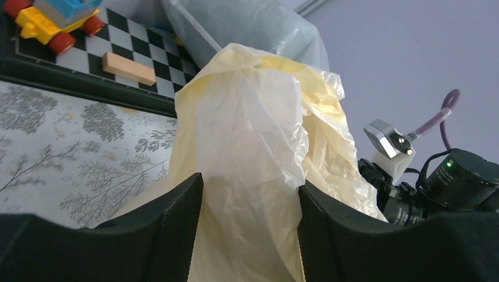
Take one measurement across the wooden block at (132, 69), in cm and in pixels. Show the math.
Actual size ≈ 7.7 cm
Edge pixels: (102, 60), (155, 77)
Size in pixels = √((155 - 102)² + (77 - 60)²) = 56 px
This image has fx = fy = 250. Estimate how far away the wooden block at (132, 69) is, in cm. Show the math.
Depth = focal length · actual size / size in pixels = 250 · 7.7 / 56 = 34.4 cm
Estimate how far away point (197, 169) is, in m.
0.150
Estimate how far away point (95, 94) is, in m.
0.352
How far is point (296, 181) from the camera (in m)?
0.124
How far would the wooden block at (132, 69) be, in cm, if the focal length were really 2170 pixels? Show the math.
Depth = focal length · actual size / size in pixels = 2170 · 7.7 / 56 = 298.4 cm
